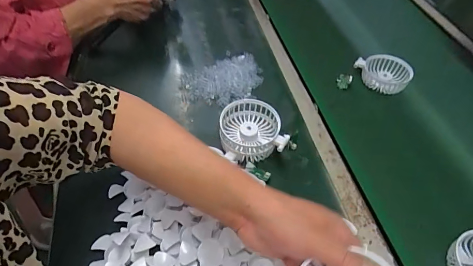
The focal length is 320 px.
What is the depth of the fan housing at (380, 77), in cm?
63.6
